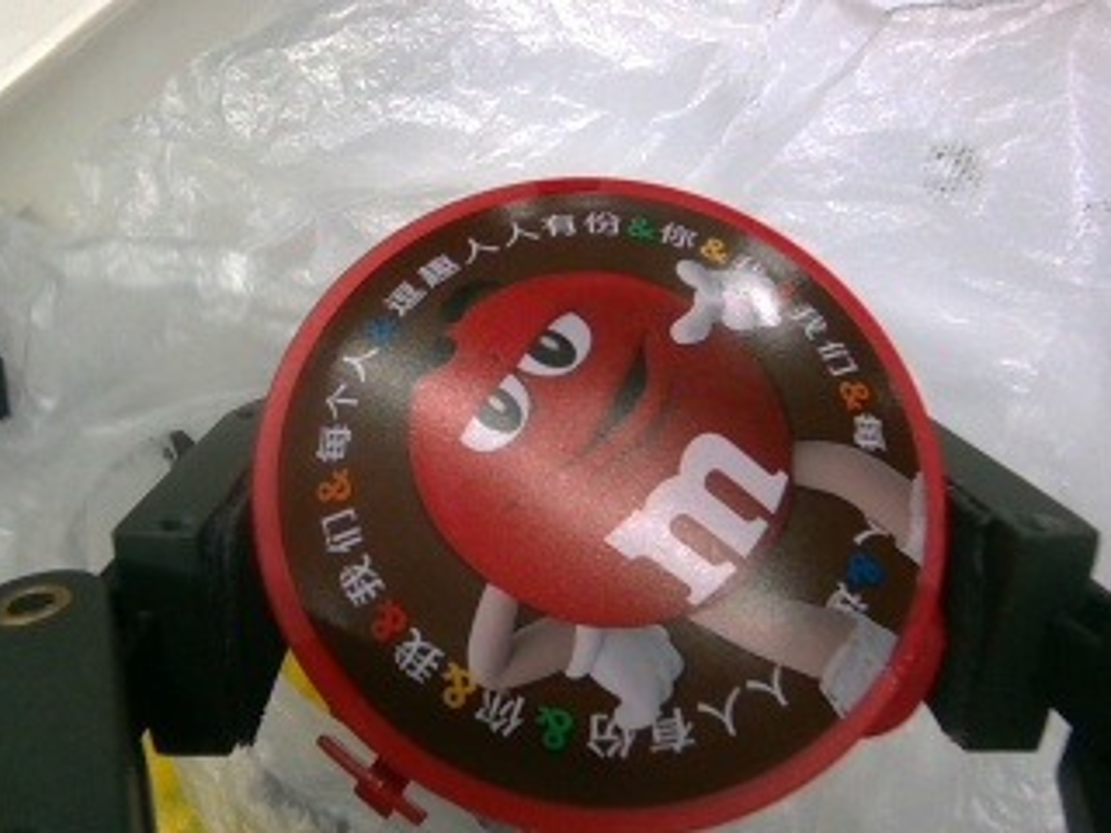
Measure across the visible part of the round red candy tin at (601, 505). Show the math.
Actual size: about 6.7 cm
Edges: (255, 505), (942, 505)
Apparent size = 942 - 255 = 687 px
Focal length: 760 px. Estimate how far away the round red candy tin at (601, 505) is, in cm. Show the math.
Depth = focal length * actual size / apparent size = 760 * 6.7 / 687 = 7.4 cm
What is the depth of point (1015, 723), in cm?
7.3
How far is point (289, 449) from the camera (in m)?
0.07
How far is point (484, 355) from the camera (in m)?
0.08
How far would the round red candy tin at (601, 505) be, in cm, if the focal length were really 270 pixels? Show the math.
Depth = focal length * actual size / apparent size = 270 * 6.7 / 687 = 2.6 cm
